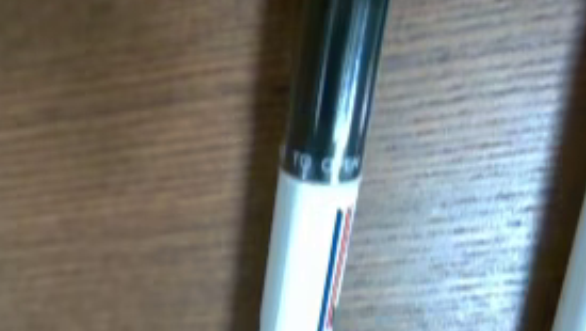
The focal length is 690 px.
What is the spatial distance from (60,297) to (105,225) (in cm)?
2.1

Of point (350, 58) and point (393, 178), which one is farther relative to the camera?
point (393, 178)

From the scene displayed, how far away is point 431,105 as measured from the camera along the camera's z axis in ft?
0.457

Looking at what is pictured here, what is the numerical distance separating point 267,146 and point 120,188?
3.1 cm

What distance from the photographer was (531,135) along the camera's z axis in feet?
0.472

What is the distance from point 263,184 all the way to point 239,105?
0.056 feet

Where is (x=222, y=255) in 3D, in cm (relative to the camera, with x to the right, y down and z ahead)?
(-1.5, 1.9, 14.6)

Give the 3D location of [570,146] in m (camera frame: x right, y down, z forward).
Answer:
(0.051, -0.003, 0.146)

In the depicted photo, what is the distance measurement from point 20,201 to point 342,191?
0.213ft

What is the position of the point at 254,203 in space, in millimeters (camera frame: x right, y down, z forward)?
(-8, 8, 143)

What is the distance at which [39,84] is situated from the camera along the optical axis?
0.419 ft

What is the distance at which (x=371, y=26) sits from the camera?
0.384ft

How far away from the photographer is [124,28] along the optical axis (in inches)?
4.97

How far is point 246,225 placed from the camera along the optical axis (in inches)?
5.68

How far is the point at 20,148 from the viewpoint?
132 millimetres

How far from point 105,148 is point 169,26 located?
0.027 metres

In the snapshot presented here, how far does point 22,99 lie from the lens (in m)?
0.128

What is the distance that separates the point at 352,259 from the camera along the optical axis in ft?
0.493

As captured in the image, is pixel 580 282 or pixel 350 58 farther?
pixel 580 282

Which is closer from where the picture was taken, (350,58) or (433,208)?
(350,58)

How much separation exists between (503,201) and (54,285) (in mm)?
95
